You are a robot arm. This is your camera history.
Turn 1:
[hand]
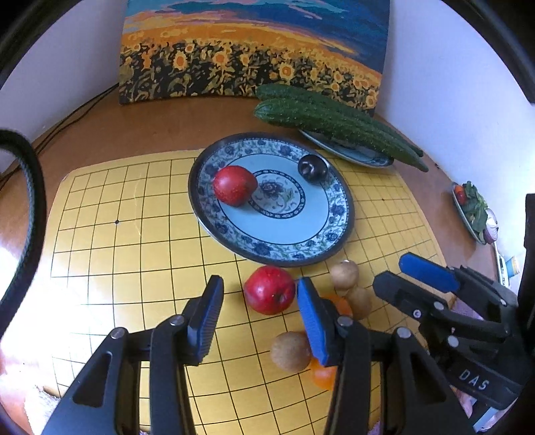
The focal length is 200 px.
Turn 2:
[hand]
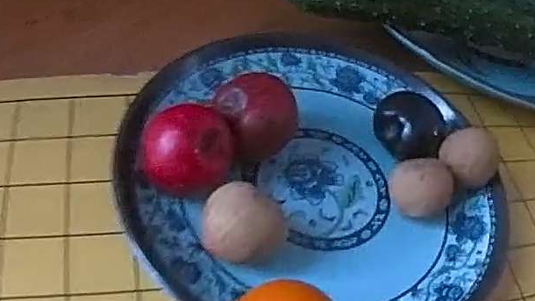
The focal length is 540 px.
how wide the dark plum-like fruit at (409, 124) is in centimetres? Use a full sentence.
The dark plum-like fruit at (409, 124) measures 2.9 cm across.
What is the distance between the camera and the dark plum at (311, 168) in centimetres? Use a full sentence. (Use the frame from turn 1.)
The camera is separated from the dark plum at (311, 168) by 17.8 cm.
